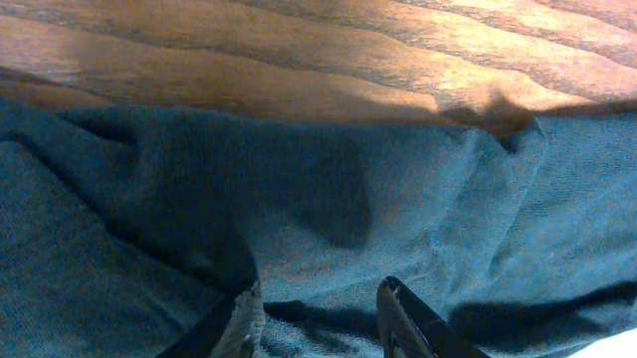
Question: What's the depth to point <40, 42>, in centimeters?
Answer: 8.0 cm

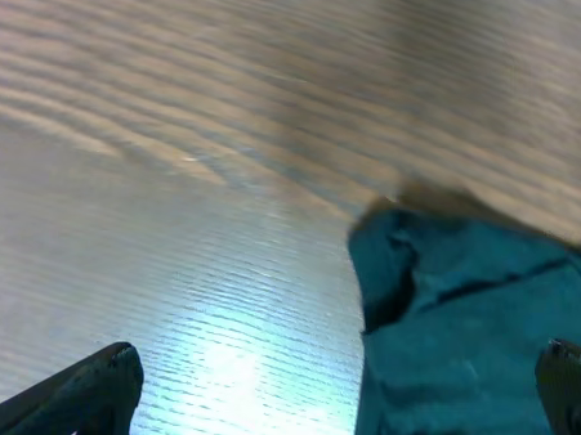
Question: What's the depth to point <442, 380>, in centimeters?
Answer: 21.9 cm

